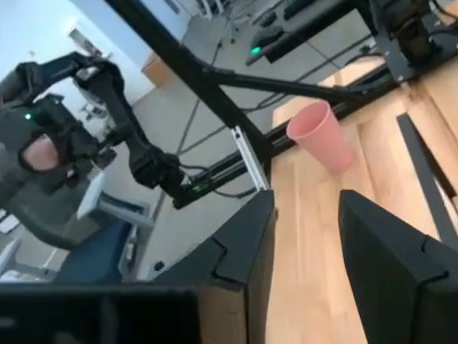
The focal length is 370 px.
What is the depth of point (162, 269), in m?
2.27
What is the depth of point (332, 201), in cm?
59.1
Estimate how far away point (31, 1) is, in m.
4.79
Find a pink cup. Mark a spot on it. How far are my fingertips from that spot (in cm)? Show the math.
Where the fingertips would meet: at (314, 204), depth ≈ 10.9 cm
Pink cup: at (314, 127), depth ≈ 64.1 cm
Ahead = object depth - fingertip depth = 64.1 - 10.9 = 53.2 cm
Right of the fingertips ≈ 5.2 cm
Down from the fingertips ≈ -4.3 cm
Total distance = √(ahead² + right² + down²) = √(53.2² + 5.2² + (-4.3)²) = 53.6 cm
